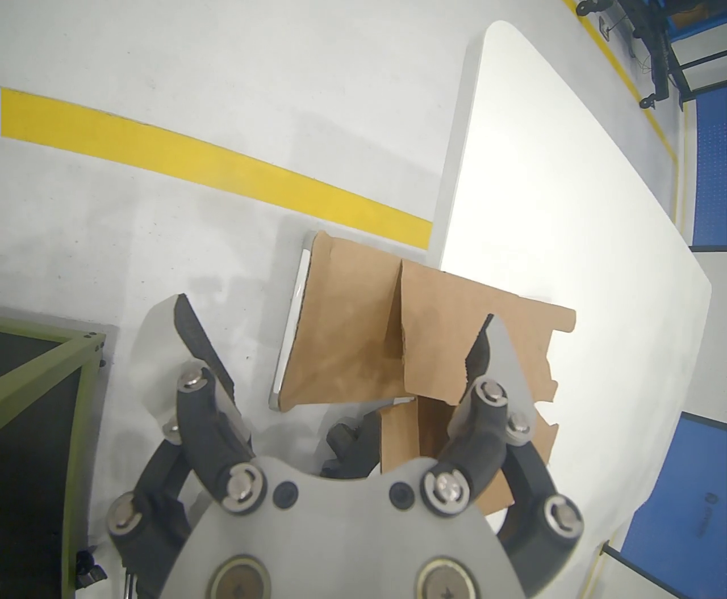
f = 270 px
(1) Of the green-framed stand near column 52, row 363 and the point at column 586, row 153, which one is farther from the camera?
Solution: green-framed stand near column 52, row 363
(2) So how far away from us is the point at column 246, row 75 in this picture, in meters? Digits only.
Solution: 0.643
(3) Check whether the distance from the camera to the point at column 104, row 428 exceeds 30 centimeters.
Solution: yes
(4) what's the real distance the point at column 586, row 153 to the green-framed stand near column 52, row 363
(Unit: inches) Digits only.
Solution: 23.2
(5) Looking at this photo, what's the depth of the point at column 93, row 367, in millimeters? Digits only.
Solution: 452
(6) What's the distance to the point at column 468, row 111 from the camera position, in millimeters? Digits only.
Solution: 162
